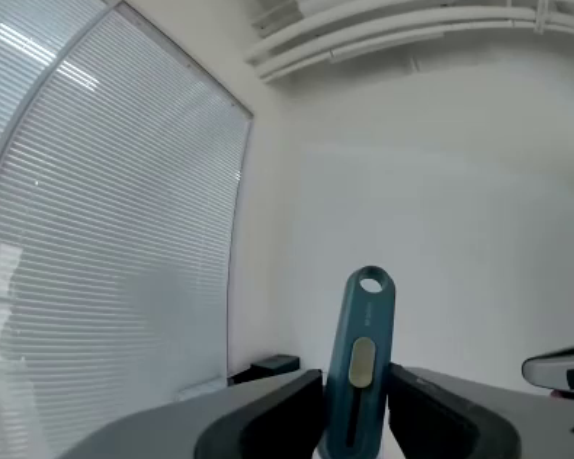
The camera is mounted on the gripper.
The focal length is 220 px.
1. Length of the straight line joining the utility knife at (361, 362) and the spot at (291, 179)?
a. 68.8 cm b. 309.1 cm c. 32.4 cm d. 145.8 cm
d
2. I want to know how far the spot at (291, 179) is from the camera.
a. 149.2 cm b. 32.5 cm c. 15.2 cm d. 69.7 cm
a
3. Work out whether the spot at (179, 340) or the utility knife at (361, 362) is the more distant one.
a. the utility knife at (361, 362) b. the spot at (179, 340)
b
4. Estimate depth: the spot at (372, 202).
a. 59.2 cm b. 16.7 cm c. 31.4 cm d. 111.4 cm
d
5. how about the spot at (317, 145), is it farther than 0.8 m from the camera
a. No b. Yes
b
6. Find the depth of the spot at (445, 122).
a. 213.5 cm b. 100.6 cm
b
